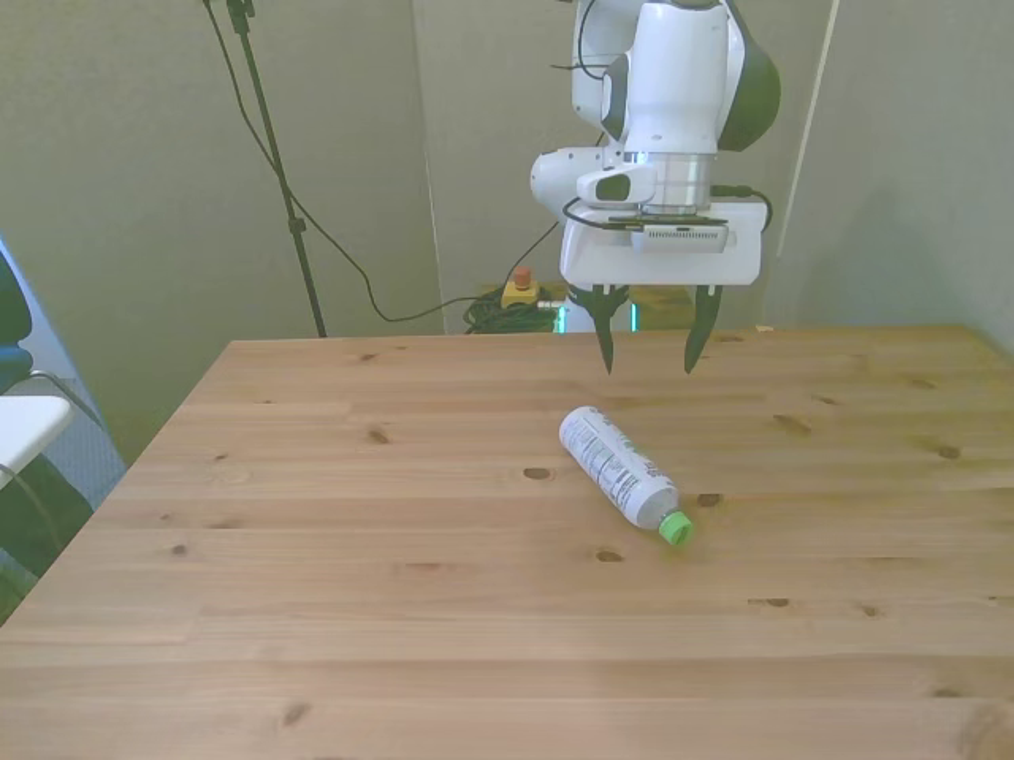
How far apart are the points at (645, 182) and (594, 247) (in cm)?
7.8
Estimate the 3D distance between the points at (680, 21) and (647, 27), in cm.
3.1
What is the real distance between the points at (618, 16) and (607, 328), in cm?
41.0
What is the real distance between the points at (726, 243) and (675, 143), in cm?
11.8
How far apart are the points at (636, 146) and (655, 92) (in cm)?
4.8
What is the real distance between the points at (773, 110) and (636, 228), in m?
0.197
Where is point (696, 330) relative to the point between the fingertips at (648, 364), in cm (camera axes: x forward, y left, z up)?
-2.5, -4.5, 3.6
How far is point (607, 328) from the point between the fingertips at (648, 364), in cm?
6.8
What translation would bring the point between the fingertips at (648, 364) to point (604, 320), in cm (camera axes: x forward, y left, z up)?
-3.1, 5.4, 4.6
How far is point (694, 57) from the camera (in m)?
0.532
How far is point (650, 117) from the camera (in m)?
0.561
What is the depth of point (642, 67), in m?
0.553
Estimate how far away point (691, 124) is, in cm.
55.4
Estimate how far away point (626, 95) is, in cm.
60.1
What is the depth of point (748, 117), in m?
0.627
